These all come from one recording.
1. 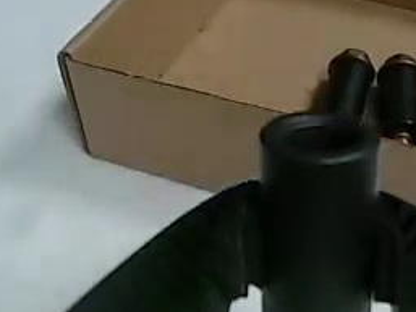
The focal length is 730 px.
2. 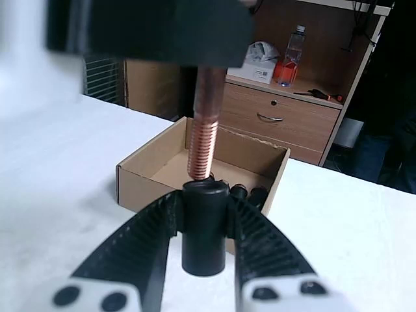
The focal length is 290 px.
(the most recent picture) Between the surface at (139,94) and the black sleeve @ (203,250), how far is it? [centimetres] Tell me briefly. ~121.1 centimeters
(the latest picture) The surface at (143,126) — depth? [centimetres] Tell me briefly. Roughly 47.8 centimeters.
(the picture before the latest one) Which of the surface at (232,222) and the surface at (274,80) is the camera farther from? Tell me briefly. The surface at (274,80) is further away.
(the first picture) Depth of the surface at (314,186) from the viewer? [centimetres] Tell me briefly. I'd say 11.8 centimeters.
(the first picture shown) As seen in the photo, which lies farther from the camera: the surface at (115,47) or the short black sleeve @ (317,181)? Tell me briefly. That's the surface at (115,47).
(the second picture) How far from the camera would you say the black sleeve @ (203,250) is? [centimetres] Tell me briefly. About 12.3 centimeters from the camera.
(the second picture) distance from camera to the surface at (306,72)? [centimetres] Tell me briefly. That's 131.4 centimeters.
